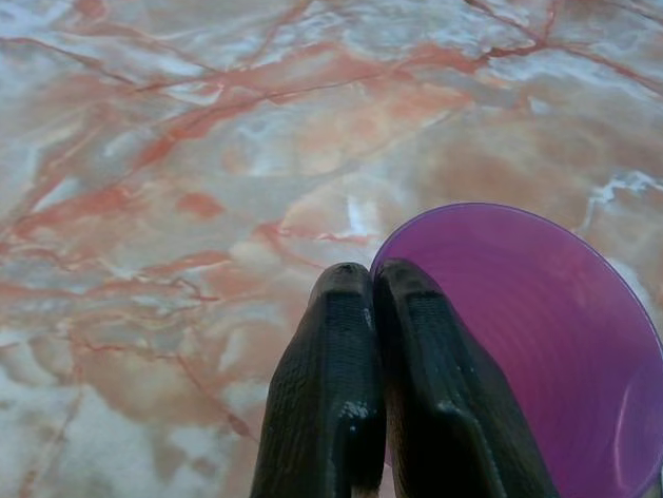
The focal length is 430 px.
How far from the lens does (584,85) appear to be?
0.371 meters

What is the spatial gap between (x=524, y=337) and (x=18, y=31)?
44.1 centimetres

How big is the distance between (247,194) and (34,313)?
4.89 inches

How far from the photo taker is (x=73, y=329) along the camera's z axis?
7.95 inches

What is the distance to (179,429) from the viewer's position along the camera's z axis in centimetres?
17.9

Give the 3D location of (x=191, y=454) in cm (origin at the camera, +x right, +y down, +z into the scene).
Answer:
(-5.7, 8.4, 17.4)

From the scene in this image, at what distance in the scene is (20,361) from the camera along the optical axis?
7.54 inches

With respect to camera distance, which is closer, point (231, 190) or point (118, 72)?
point (231, 190)

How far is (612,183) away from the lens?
0.966 ft

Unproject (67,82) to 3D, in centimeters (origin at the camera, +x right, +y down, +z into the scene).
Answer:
(-19.5, -12.3, 31.7)

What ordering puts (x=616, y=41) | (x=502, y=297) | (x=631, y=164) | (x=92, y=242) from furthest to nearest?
(x=616, y=41), (x=631, y=164), (x=92, y=242), (x=502, y=297)

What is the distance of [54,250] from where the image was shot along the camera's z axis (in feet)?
0.748

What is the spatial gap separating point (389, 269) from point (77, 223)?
0.213m

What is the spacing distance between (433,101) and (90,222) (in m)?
0.256

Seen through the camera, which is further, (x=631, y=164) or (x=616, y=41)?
(x=616, y=41)

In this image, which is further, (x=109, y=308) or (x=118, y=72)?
(x=118, y=72)

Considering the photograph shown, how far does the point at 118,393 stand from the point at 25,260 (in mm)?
95

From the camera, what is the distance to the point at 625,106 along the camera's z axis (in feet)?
1.175

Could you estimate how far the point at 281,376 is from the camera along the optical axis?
0.066 metres

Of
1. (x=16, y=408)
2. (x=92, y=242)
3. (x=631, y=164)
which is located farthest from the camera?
(x=631, y=164)

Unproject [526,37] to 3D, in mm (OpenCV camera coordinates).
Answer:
(193, -209, 418)

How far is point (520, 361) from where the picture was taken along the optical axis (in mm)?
140

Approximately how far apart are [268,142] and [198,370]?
16.0 centimetres
